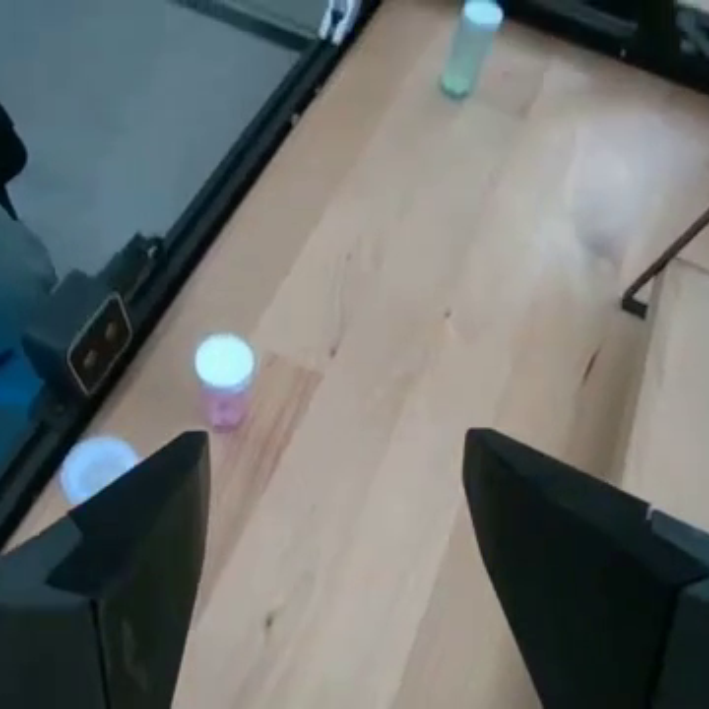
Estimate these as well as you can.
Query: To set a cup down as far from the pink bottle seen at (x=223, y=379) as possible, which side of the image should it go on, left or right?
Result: right
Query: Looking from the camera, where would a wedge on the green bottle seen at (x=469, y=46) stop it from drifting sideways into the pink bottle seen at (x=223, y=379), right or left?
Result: left
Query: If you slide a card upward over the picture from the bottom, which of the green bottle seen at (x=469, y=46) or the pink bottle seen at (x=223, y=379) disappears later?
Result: the green bottle
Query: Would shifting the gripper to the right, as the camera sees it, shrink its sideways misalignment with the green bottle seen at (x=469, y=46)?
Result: yes
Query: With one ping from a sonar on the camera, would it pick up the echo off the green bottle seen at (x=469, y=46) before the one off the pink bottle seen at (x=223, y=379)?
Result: no
